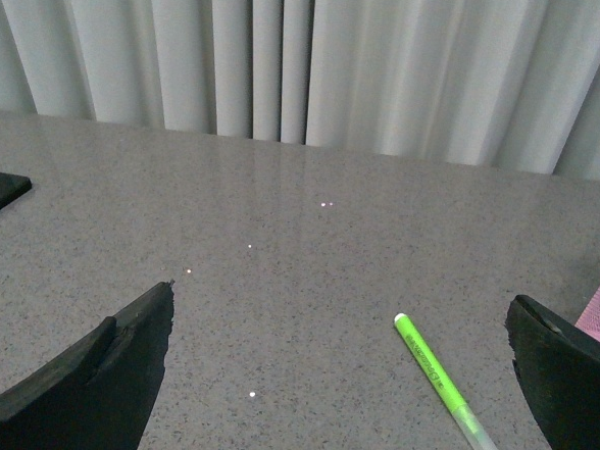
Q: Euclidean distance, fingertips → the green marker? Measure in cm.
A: The green marker sits 26.5 cm from the gripper's fingertips.
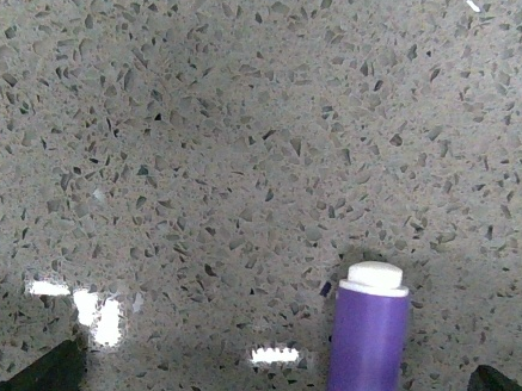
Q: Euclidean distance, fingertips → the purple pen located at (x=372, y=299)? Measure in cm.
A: The purple pen sits 2.5 cm from the gripper's fingertips.
